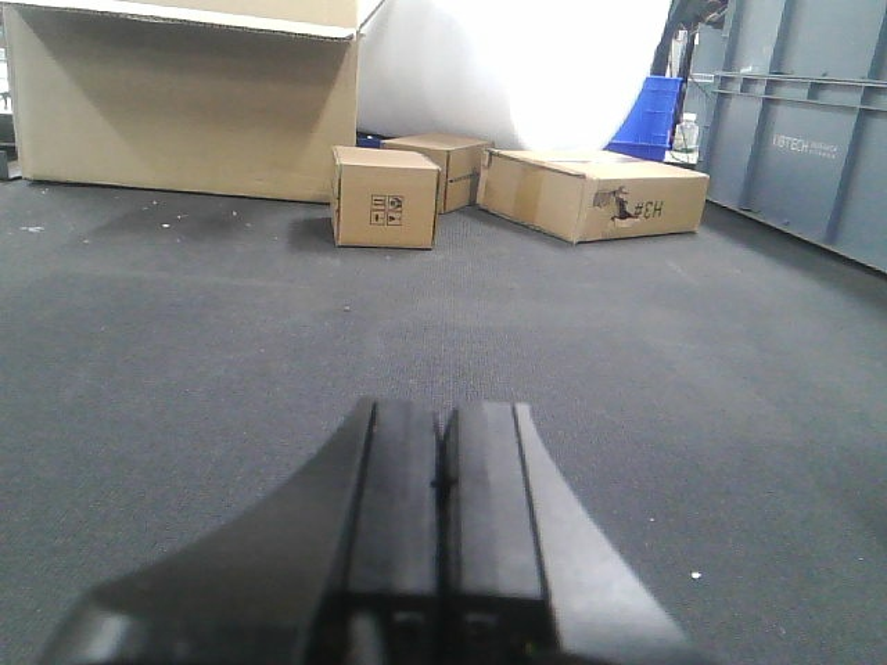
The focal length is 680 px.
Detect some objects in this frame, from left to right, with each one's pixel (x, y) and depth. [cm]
- large cardboard box: [233, 97]; 92.9 cm
- small brown cardboard box: [380, 197]; 77.0 cm
- small brown cardboard box: [459, 158]; 99.0 cm
- large white plastic bag: [514, 74]; 102.5 cm
- large cardboard box: [596, 196]; 88.0 cm
- blue plastic crate: [645, 133]; 155.9 cm
- gray plastic crate: [807, 158]; 98.3 cm
- gray plastic crate: [835, 39]; 93.0 cm

